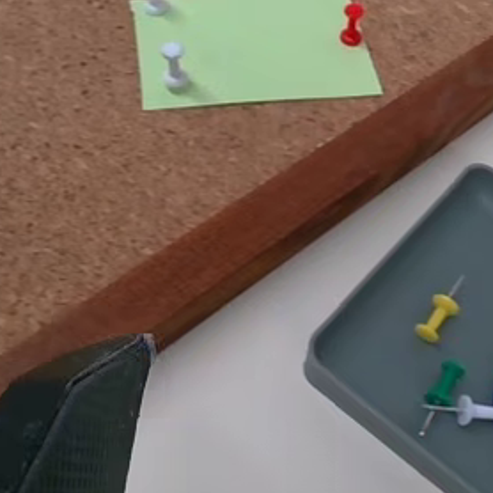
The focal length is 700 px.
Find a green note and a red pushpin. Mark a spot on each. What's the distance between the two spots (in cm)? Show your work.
Green note: pixel (258, 46), depth ≈ 23.0 cm
Red pushpin: pixel (348, 36), depth ≈ 23.8 cm
Difference across the image ≈ 3.1 cm
Depth difference = 23.8 - 23.0 = 0.8 cm
Distance = √(difference across the image² + depth difference²) = √(3.1² + 0.8²) = 3.2 cm
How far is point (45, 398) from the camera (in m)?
0.07
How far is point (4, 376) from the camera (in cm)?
16.4
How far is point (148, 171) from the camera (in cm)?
19.9
